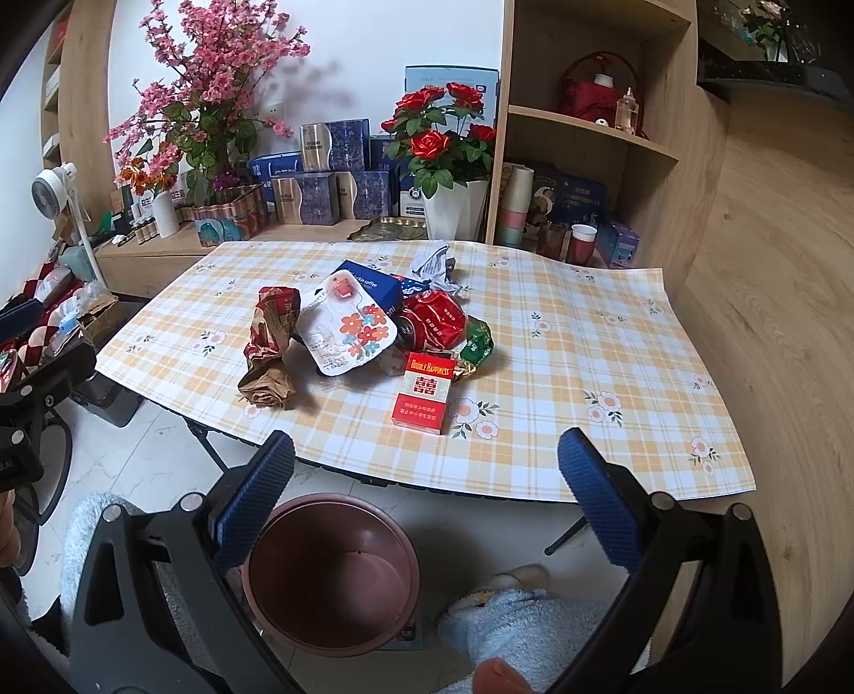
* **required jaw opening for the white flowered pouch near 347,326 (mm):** 110
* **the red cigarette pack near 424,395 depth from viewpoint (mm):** 374
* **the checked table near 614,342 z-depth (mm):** 515
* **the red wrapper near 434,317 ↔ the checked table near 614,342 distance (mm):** 322
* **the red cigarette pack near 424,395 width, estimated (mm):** 53
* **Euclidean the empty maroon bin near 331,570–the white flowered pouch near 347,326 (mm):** 501
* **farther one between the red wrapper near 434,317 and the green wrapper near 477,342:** red wrapper
